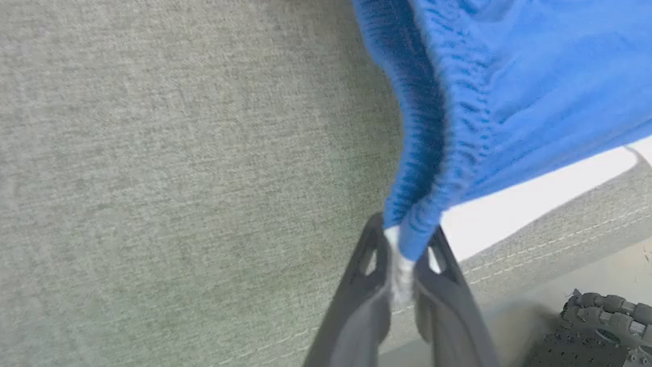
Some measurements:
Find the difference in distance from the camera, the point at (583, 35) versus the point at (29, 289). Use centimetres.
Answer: 2.1cm behind.
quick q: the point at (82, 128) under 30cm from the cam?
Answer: yes
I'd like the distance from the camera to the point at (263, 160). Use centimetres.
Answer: Estimated at 13.4cm.
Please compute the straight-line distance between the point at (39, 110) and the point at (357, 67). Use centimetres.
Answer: Around 9.5cm.
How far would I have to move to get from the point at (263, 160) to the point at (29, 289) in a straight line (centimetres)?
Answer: That's roughly 7.5cm.
